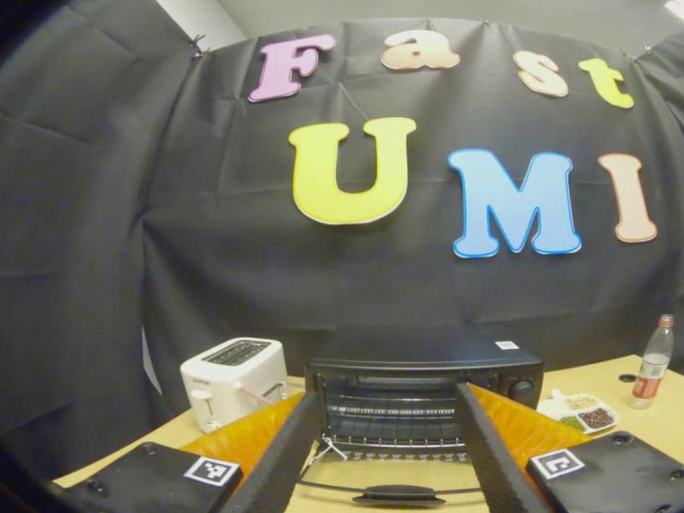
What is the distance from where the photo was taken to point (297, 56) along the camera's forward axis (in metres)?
0.912

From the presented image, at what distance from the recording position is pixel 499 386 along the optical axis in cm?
34.5

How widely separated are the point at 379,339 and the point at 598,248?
0.657 metres

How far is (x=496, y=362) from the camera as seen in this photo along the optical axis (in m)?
0.359

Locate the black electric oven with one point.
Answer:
(424,384)

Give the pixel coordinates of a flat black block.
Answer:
(155,497)

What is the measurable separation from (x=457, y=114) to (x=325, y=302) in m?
0.696

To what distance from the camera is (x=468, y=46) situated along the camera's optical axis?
2.399 feet

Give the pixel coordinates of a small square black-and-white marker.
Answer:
(212, 471)

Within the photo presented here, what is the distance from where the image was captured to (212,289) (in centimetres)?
81.9

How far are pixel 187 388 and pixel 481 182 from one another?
0.838 metres

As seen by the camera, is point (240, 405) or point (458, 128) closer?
point (240, 405)

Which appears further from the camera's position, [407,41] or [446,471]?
[407,41]

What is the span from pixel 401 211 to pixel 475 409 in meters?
0.669

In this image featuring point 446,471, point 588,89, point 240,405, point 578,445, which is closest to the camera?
point 578,445

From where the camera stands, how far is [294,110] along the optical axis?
2.723 ft

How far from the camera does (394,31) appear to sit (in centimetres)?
81.0

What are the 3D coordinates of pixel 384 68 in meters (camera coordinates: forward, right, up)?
(0.794, 0.116, 0.693)

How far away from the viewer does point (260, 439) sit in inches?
3.73

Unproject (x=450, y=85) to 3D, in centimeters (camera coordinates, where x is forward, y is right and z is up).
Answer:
(73.8, 31.2, 59.7)
